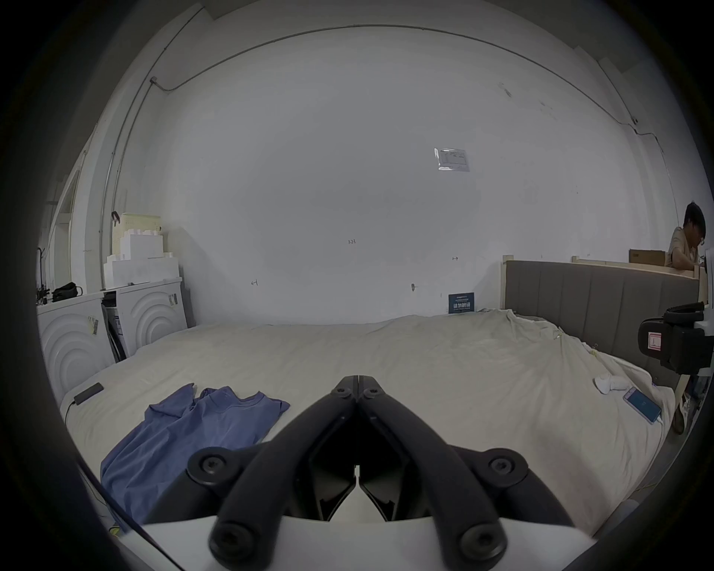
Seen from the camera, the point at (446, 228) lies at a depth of 45.2 inches.
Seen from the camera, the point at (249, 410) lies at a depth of 15.2 inches.
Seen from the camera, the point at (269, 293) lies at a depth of 48.9 inches.
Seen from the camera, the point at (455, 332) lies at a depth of 33.3 inches.
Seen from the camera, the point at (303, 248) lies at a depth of 47.3 inches.
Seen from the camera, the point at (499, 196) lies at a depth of 43.2 inches.
